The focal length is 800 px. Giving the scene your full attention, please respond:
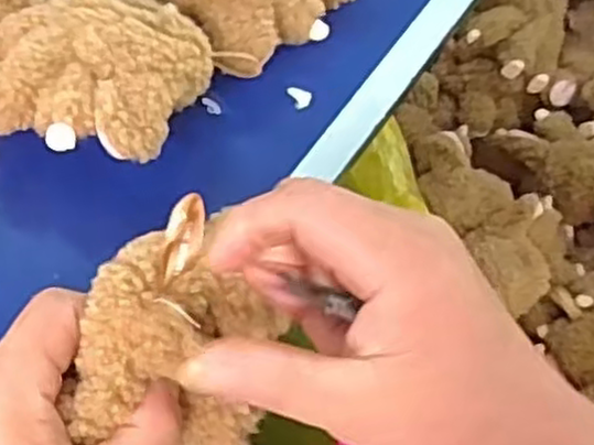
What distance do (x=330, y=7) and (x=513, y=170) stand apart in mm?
406

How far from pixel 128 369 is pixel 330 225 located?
85 mm

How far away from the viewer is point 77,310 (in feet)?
0.912

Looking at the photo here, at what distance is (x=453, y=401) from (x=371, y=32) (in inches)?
9.96

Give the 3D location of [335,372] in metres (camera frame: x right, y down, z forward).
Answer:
(0.011, 0.047, 0.256)

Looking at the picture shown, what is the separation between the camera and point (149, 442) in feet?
0.899

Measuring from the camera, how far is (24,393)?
0.829ft

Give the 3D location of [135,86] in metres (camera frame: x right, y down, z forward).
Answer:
(-0.074, -0.062, 0.356)

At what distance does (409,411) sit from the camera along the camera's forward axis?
0.853 ft

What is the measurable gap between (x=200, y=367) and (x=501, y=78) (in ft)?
2.084

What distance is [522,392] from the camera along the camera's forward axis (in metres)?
0.266

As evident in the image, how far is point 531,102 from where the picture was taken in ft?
2.692

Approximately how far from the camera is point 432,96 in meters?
0.825

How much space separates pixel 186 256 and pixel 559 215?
523 mm

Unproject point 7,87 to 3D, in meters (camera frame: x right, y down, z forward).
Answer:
(-0.133, -0.062, 0.352)

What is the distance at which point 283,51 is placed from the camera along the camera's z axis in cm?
44.2

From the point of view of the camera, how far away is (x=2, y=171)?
38.7 cm

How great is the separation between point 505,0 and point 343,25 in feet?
1.329
